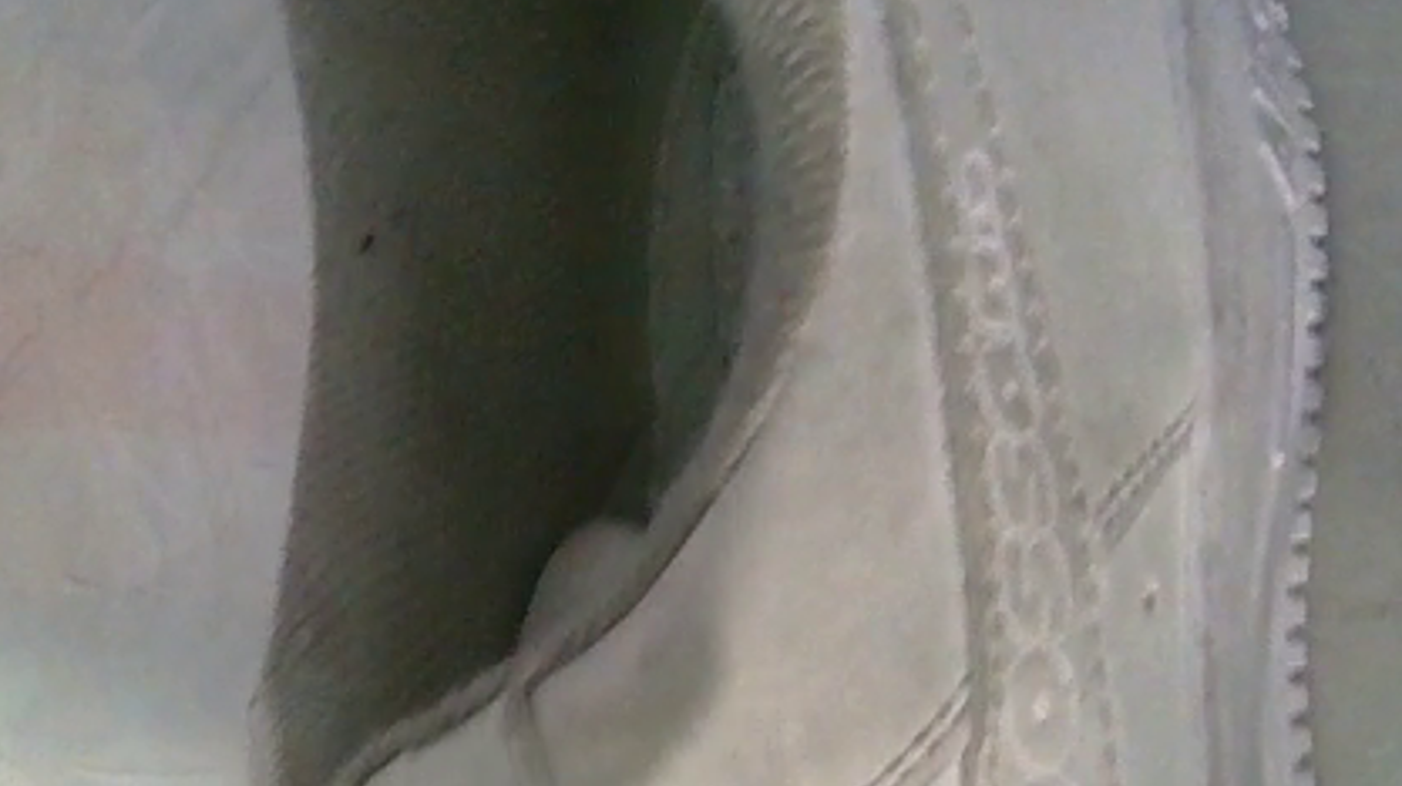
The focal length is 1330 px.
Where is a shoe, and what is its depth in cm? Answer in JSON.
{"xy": [798, 539], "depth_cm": 9.6}
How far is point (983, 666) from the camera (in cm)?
10.3
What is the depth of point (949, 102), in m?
0.10
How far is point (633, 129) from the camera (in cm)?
15.6
